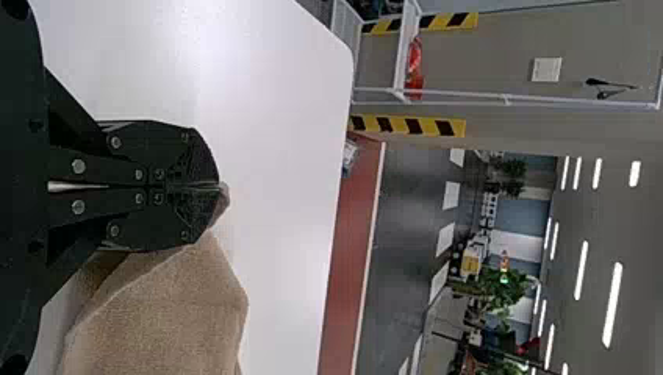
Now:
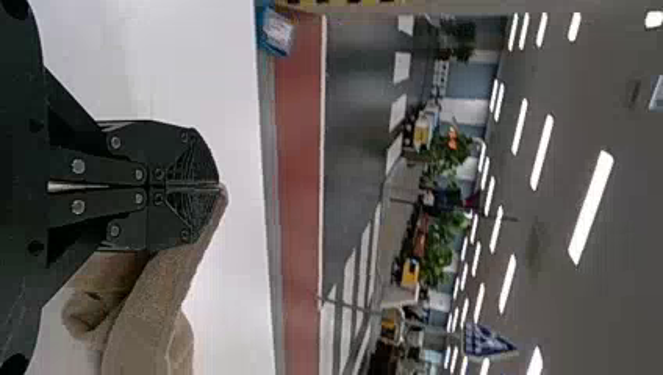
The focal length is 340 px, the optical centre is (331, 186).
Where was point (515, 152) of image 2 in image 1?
[577, 296]
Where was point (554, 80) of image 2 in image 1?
[617, 224]
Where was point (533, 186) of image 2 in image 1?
[606, 342]
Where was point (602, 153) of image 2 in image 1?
out of view
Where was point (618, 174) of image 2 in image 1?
out of view
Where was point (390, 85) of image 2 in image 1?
[439, 211]
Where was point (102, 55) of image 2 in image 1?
[227, 156]
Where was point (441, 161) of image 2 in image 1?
[491, 297]
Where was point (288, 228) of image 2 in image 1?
[322, 350]
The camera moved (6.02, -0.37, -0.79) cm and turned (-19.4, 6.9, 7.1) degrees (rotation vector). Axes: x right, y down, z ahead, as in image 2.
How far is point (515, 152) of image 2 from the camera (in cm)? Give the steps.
In image 1: (577, 296)
Lens distortion: small
Corrected for the turn = (577, 296) rotated by (19.4, -6.9, -7.1) degrees = (516, 149)
Shift in y = 149 − 152 = -3 px, too small to triangulate
Estimated depth ≈ 792.2 cm
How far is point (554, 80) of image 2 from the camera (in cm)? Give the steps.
In image 1: (617, 224)
Lens distortion: small
Corrected for the turn = (617, 224) rotated by (19.4, -6.9, -7.1) degrees = (557, 77)
Shift in x = 557 − 554 = 3 px, too small to triangulate
Estimated depth ≈ 577.1 cm
